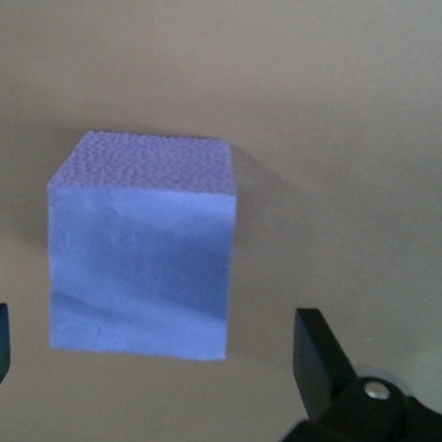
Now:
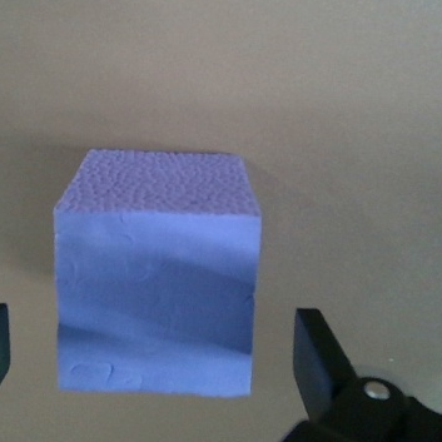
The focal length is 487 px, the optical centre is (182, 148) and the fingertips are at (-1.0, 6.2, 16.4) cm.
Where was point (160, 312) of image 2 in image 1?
[143, 279]
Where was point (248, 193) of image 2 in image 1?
[228, 175]
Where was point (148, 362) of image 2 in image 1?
[132, 325]
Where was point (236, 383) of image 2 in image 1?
[211, 348]
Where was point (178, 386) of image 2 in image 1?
[158, 348]
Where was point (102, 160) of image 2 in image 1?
[97, 141]
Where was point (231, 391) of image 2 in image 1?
[207, 355]
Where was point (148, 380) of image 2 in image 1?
[132, 342]
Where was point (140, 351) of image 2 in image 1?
[125, 315]
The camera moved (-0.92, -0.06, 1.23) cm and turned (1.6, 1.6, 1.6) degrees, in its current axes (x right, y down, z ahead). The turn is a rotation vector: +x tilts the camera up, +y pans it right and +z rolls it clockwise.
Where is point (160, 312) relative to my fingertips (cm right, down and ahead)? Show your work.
Match in image 1: (143, 279)
Lens distortion: small
Corrected for the turn = (143, 279) rotated by (-1.6, -1.6, -1.6) degrees = (133, 295)
Disparity in x = 133 - 160 = -27 px
Pixels from centre = 133 - 182 = -49 px
Depth = (focal length · move right - pixels from centre · move ahead) / disparity = (487 · (-0.92) - (-49) · 1.23) / (-27) = (-448.04 - (-60.27)) / (-27) = -387.77 / (-27) = 14.4 cm
Right of the camera = (x - centre x) · depth / focal length = (160 - 182) · 14.4 / 487 = -0.7 cm
Down from the camera = (y - centre y) · depth / focal length = (312 - 148) · 14.4 / 487 = 4.8 cm
From the fingertips = (right, down, depth) - fingertips = (-0.7, 4.8, 14.4) - (-1.0, 6.2, 16.4) = (0.3, -1.4, -2.0) cm
Between the fingers? maybe
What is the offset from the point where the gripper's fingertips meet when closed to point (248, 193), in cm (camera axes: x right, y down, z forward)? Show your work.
Match in image 1: (228, 175)
Lens distortion: small
Corrected for the turn = (228, 175) rotated by (-1.6, -1.6, -1.6) degrees = (215, 187)
Disparity in x = 215 - 248 = -33 px
Pixels from centre = 215 - 182 = 33 px
Depth = (focal length · move right - pixels from centre · move ahead) / disparity = (487 · (-0.92) - 33 · 1.23) / (-33) = (-448.04 - 40.59) / (-33) = -488.63 / (-33) = 14.8 cm
Right of the camera = (x - centre x) · depth / focal length = (248 - 182) · 14.8 / 487 = 2.0 cm
Down from the camera = (y - centre y) · depth / focal length = (193 - 148) · 14.8 / 487 = 1.4 cm
From the fingertips = (right, down, depth) - fingertips = (2.0, 1.4, 14.8) - (-1.0, 6.2, 16.4) = (3.0, -4.8, -1.6) cm
Between the fingers? no
